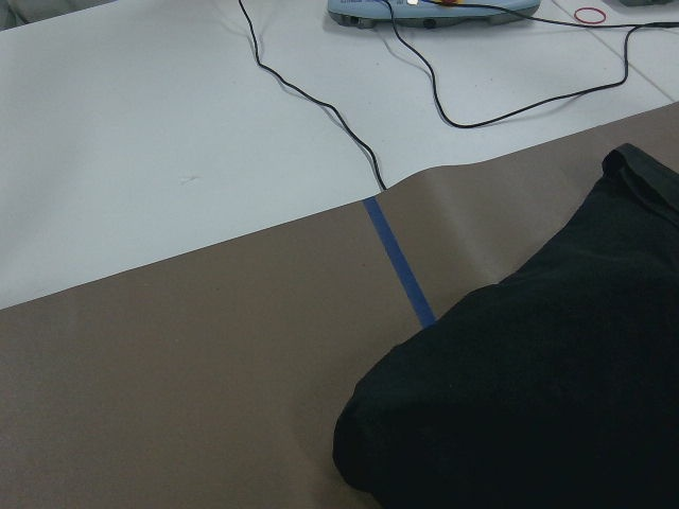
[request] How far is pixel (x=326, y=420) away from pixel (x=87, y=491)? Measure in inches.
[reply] 6 in
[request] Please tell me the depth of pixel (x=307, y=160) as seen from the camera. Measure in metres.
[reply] 0.57 m
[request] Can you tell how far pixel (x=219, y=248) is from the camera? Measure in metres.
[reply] 0.37 m
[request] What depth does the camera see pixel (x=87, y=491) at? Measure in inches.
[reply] 11 in
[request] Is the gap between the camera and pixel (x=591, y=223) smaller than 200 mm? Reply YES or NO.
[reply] NO
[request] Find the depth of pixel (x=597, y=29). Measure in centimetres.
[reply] 67 cm
